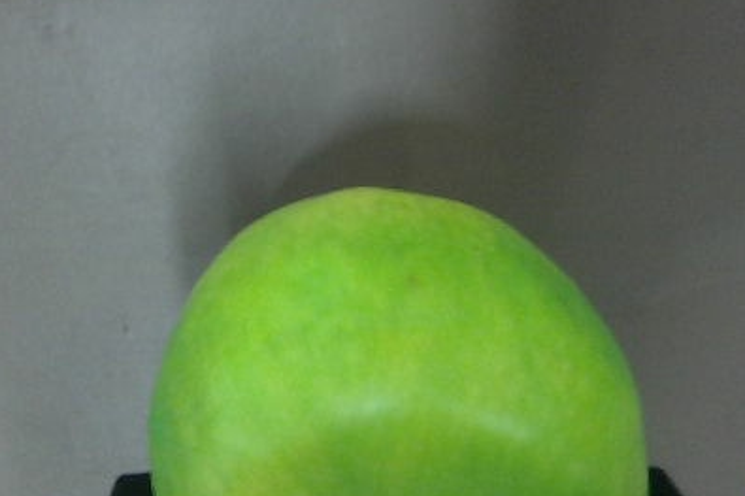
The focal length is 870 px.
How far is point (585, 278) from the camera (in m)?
0.192
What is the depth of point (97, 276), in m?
0.196
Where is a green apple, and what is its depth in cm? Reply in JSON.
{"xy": [398, 434], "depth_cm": 11.5}
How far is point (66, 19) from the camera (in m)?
0.179
